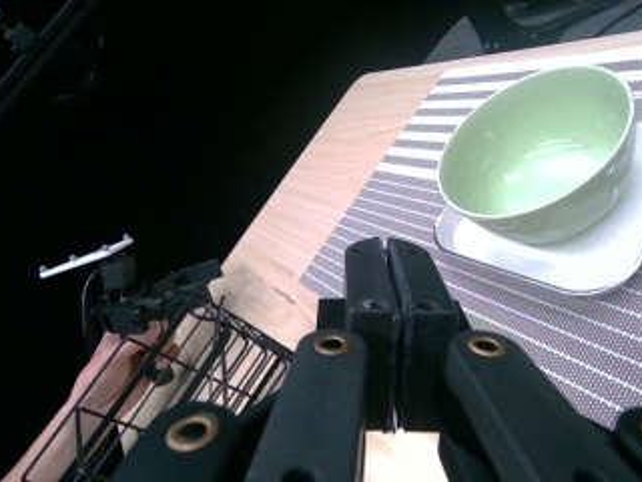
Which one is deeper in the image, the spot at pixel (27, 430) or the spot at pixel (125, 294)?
I'd go with the spot at pixel (27, 430).
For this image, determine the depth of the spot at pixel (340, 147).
About 580 mm from the camera.
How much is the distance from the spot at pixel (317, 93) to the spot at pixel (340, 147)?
Approximately 816 mm.
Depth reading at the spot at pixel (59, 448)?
445 mm.
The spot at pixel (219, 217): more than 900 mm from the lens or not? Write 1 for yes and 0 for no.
1
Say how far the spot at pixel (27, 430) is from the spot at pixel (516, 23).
Around 1945 mm, point to point.
